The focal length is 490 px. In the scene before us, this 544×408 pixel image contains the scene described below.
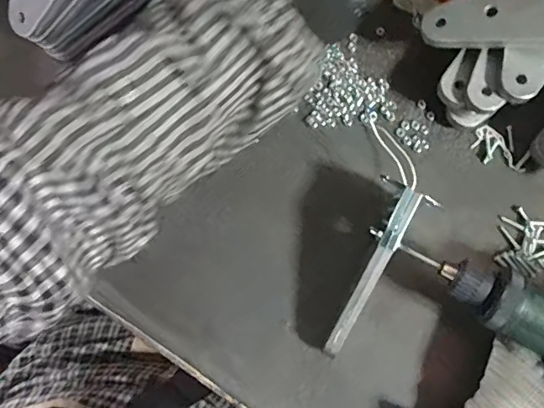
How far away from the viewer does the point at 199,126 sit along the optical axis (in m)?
0.302

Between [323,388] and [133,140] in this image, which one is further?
[323,388]

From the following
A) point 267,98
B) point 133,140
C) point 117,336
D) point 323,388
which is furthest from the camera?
point 117,336

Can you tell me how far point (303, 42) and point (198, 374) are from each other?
26.1cm

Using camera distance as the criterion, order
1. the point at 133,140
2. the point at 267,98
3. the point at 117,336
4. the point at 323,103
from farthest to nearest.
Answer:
the point at 117,336 > the point at 323,103 > the point at 267,98 > the point at 133,140

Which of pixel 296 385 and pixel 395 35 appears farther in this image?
pixel 395 35

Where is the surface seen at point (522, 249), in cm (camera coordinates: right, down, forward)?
(20.1, 3.7, 38.0)

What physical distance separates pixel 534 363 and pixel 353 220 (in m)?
0.164

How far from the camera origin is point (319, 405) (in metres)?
0.370

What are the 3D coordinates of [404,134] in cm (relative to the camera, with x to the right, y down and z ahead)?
(11.3, -5.9, 41.1)

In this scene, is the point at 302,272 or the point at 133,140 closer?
the point at 133,140

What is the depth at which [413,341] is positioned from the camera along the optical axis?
376mm

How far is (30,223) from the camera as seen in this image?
0.247 m

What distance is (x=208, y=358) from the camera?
38.5cm

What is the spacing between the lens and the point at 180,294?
1.323 ft

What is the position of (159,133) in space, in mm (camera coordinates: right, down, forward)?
(-65, -42, 293)

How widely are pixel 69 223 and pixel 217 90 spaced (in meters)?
0.113

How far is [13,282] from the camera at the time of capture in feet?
0.810

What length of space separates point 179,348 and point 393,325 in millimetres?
169

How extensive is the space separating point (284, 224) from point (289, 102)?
0.121m

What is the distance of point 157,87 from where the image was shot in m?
0.286

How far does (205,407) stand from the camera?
0.447 meters

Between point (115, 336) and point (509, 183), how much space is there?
417 millimetres
